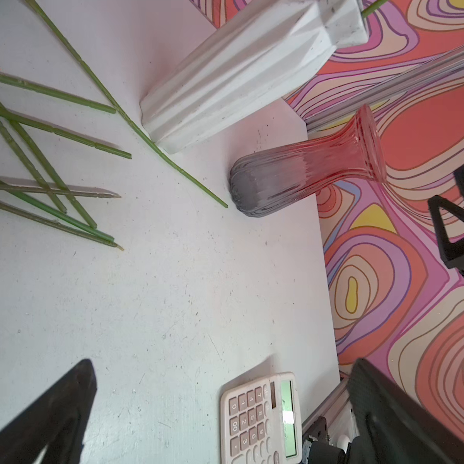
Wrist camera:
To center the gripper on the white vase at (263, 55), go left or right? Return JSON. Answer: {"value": "right"}
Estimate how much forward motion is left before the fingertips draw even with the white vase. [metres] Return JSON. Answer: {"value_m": 0.198}
